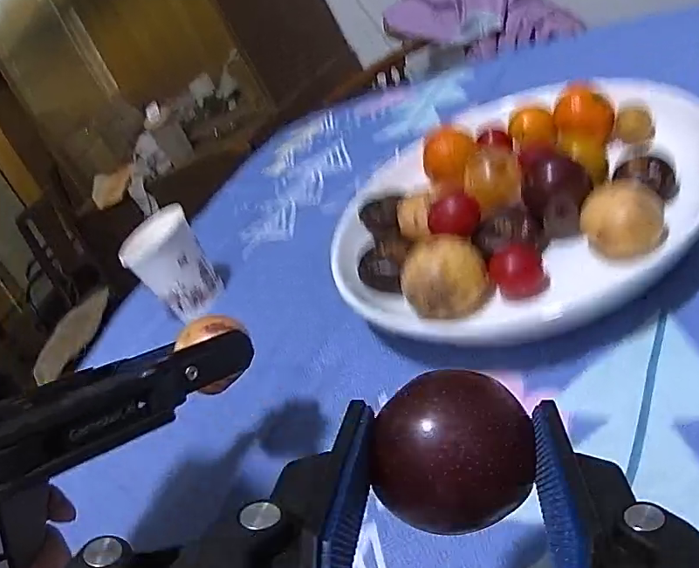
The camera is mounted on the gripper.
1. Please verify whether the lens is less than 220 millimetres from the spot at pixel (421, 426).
Yes
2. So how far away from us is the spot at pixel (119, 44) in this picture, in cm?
Estimated at 143.7 centimetres.
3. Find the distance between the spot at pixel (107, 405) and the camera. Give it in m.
Estimated at 0.162 metres.
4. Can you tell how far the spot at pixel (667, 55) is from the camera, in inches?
Depth: 15.6 inches.
